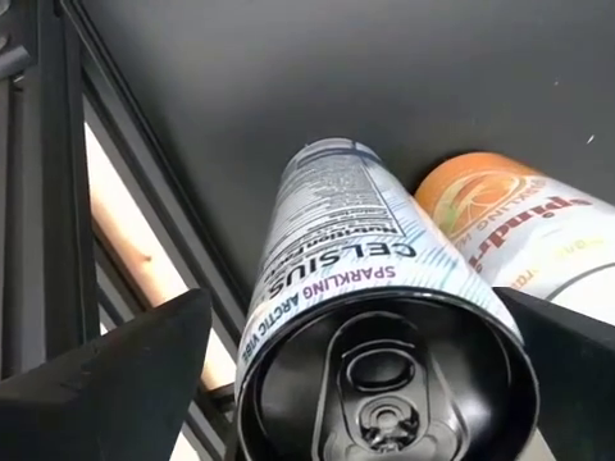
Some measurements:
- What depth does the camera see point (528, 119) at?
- Roughly 222 mm.
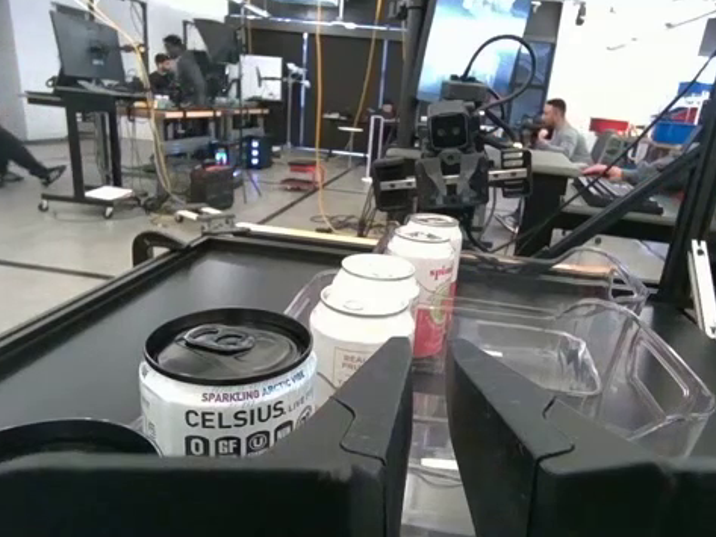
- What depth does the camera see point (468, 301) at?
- Roughly 668 mm.
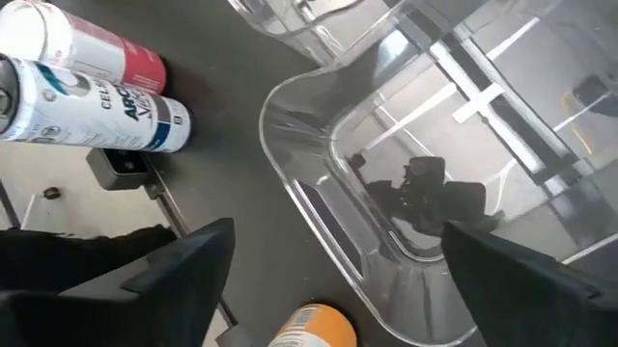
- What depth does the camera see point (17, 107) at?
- Roughly 193 mm.
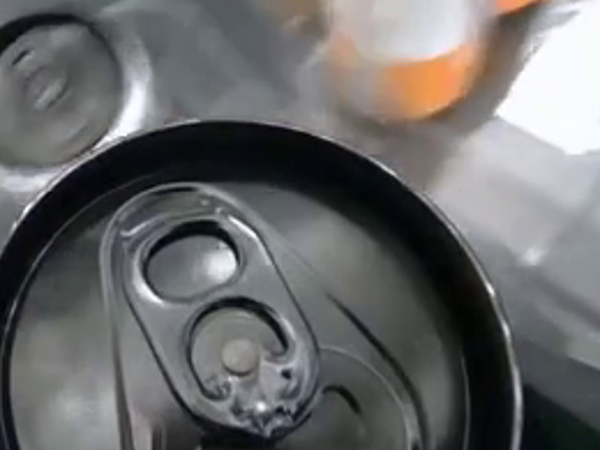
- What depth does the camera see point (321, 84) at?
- Roughly 384 mm.
